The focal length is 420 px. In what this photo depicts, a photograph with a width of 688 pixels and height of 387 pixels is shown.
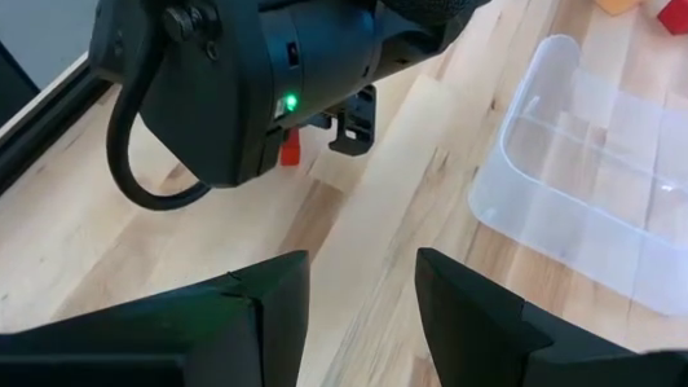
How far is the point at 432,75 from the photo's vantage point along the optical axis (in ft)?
1.293

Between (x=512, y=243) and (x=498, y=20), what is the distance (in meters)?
0.249

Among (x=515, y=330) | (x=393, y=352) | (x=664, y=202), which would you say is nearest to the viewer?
(x=515, y=330)

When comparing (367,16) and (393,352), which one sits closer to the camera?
(367,16)

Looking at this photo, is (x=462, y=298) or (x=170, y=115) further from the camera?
(x=170, y=115)

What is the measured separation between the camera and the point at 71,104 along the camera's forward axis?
32.3cm

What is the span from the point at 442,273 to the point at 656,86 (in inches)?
17.85

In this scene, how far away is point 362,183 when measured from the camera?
333 mm

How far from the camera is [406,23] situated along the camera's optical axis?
0.496ft

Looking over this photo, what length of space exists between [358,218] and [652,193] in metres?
0.252

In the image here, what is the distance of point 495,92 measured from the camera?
39.4 centimetres

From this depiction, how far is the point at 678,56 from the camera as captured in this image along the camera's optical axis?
0.444 m

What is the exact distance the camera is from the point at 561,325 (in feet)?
0.221

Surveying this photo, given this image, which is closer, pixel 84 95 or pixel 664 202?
pixel 84 95

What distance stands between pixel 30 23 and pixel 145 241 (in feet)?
5.517

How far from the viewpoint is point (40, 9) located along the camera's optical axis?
1501 millimetres

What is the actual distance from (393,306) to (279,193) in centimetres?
11.8

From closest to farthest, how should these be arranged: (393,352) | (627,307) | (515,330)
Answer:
(515,330), (393,352), (627,307)

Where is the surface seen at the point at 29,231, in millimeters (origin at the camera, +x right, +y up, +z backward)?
(-223, -27, -284)

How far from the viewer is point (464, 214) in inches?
13.04

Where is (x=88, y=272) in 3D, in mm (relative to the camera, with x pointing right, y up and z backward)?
(-174, -54, -276)

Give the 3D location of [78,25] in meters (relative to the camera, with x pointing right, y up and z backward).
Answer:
(-0.980, 0.620, -1.487)
